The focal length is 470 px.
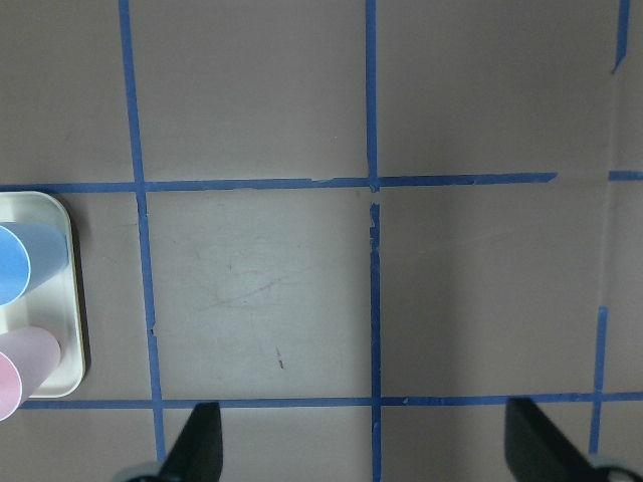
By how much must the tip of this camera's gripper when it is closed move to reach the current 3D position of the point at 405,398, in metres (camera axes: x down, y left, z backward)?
(0.114, -0.077, -0.353)

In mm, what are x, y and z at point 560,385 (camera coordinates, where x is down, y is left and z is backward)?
(156, -257, -508)

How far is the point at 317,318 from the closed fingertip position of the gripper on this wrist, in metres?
0.342

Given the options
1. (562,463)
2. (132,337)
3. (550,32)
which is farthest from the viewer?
(132,337)

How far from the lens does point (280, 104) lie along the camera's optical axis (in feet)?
1.534

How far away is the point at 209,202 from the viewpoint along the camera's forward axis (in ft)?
1.586

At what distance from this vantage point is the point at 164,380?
513 mm

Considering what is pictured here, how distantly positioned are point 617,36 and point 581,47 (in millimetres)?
36

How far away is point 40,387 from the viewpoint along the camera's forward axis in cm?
50.8

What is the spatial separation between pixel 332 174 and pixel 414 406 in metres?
0.269

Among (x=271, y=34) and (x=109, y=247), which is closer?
(x=271, y=34)

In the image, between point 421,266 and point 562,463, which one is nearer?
point 562,463

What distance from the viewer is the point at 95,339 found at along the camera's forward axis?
0.508 metres

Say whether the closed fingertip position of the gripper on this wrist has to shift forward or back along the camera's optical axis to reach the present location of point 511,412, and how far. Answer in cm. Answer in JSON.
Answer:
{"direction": "back", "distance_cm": 2.1}

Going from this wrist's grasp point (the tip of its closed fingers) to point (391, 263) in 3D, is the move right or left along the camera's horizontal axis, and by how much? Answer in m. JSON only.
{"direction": "right", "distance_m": 0.058}

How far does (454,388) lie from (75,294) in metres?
0.419

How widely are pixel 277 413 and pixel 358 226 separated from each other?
0.226m

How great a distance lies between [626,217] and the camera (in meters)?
0.480

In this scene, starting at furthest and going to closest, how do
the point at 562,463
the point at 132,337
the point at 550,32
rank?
the point at 132,337
the point at 550,32
the point at 562,463

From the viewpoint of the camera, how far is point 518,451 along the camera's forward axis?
0.135 m

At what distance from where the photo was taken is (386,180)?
477mm

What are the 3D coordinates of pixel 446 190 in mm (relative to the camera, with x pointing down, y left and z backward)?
(-54, -125, -478)

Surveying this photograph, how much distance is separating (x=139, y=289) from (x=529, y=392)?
1.438 ft

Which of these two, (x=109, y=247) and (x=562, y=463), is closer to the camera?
(x=562, y=463)

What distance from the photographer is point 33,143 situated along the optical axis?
18.79 inches

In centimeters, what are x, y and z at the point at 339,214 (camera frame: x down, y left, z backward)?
(-3.0, -1.5, -48.3)

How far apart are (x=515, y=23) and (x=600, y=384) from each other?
0.390 meters
